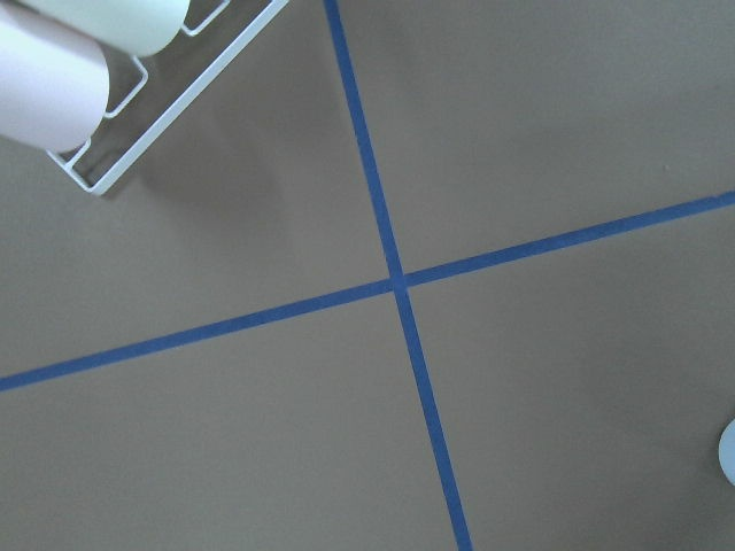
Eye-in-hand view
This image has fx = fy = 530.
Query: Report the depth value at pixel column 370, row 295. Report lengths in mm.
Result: 389 millimetres
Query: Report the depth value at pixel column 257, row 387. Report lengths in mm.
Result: 389 millimetres
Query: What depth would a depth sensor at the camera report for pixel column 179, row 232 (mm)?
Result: 400 millimetres
